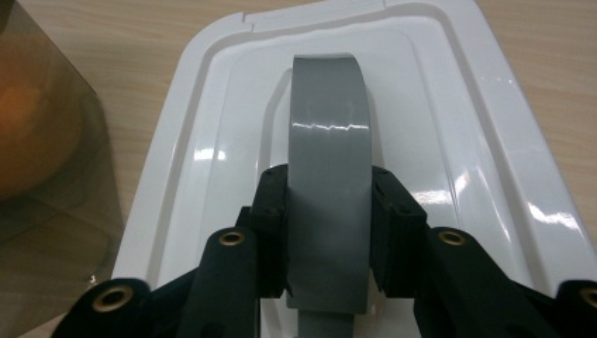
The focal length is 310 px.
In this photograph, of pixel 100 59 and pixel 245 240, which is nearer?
pixel 245 240

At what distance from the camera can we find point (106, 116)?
26.5 centimetres

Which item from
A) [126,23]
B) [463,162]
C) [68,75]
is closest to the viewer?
[463,162]

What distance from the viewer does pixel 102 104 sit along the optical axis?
0.894 feet

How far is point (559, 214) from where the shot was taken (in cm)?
9.1

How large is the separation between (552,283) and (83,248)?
245mm

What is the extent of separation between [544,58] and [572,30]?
0.131 ft

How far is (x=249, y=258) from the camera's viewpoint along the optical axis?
0.061 metres

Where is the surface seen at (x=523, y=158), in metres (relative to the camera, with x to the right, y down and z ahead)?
(0.076, -0.003, 0.102)

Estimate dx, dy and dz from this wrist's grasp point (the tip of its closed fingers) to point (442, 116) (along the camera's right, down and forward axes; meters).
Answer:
(0.054, -0.029, 0.020)

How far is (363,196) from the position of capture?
0.265 feet

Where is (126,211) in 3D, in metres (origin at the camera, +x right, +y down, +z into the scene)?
(-0.121, 0.030, 0.215)

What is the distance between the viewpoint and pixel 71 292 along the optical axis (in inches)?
7.50

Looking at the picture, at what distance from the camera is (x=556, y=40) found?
23.8cm

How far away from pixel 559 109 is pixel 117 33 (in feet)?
1.320

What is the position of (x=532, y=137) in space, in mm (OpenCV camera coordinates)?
(84, -11, 108)

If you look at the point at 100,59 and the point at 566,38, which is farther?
the point at 100,59

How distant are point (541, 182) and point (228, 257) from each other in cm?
9.8

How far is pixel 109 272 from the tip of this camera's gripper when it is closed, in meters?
0.164

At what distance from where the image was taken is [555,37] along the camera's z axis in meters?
0.239

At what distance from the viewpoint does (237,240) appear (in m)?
0.068

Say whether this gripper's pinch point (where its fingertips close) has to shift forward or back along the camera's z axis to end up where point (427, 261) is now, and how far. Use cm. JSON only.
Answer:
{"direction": "back", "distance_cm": 4.7}

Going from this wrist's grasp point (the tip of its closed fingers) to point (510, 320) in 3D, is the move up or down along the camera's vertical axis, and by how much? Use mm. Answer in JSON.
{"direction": "down", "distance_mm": 16}

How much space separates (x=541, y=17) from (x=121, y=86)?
1.210 ft

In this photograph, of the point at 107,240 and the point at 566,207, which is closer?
the point at 566,207

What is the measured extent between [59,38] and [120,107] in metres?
0.153

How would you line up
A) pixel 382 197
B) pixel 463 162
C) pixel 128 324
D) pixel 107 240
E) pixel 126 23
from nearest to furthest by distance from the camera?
pixel 128 324 < pixel 382 197 < pixel 463 162 < pixel 107 240 < pixel 126 23
